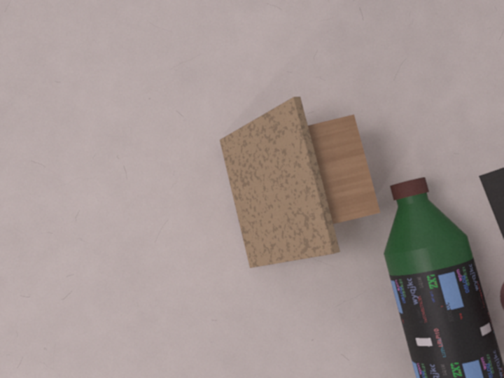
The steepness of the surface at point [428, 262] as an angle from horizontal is 17 deg.
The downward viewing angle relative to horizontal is 84 deg.
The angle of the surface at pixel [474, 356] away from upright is 82 deg.
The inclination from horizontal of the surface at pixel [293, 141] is 53 deg.
